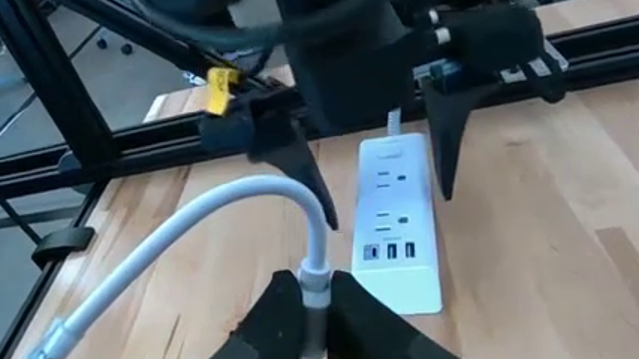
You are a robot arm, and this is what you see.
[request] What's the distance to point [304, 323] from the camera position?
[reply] The depth is 8.2 cm.
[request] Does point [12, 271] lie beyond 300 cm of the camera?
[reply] No
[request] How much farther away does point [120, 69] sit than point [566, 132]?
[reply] Approximately 253.1 cm.
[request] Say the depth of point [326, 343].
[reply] Around 9.2 cm.
